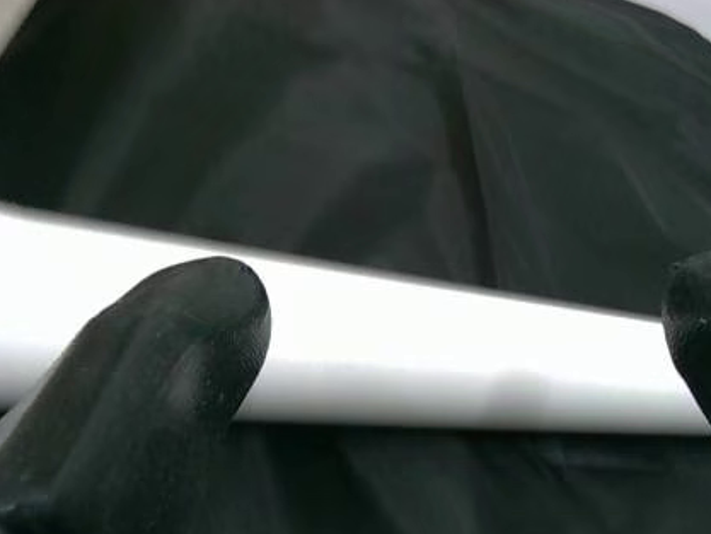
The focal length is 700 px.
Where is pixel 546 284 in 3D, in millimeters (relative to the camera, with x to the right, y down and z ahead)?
(64, 6, 228)

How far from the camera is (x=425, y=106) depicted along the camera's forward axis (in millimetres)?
308

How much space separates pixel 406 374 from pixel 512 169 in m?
0.15

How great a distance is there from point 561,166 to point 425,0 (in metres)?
0.18

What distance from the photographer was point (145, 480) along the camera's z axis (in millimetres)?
66

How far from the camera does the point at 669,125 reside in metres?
0.39

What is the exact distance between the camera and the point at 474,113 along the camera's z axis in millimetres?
319

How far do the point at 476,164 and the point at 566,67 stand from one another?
0.581 ft

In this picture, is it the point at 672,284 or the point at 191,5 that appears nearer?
the point at 672,284

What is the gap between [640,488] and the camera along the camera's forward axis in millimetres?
167

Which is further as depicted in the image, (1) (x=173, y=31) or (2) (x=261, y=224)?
(1) (x=173, y=31)

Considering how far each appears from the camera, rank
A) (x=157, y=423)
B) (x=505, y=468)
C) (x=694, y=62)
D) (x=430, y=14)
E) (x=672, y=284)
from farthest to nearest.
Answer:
1. (x=694, y=62)
2. (x=430, y=14)
3. (x=505, y=468)
4. (x=672, y=284)
5. (x=157, y=423)

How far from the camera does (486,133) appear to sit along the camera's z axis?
307 millimetres

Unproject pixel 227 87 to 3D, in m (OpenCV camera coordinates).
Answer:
(-0.048, -0.068, 0.267)

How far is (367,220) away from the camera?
227mm

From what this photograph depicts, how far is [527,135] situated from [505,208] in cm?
7.5

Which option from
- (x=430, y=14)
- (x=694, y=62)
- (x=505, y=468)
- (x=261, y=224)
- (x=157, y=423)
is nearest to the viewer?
(x=157, y=423)

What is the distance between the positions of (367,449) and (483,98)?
228 mm

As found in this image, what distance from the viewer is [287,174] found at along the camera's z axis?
0.768ft

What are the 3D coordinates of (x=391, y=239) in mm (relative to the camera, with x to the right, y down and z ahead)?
(12, -9, 223)

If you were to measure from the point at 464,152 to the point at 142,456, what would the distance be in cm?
23.8

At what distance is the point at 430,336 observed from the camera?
0.529 feet

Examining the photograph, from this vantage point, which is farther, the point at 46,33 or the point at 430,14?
the point at 430,14
